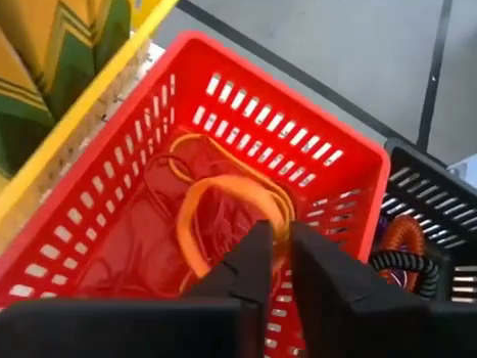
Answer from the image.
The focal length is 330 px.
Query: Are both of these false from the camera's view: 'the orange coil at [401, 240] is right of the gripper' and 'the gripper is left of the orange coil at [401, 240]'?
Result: no
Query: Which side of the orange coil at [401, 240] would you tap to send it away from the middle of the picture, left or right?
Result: left
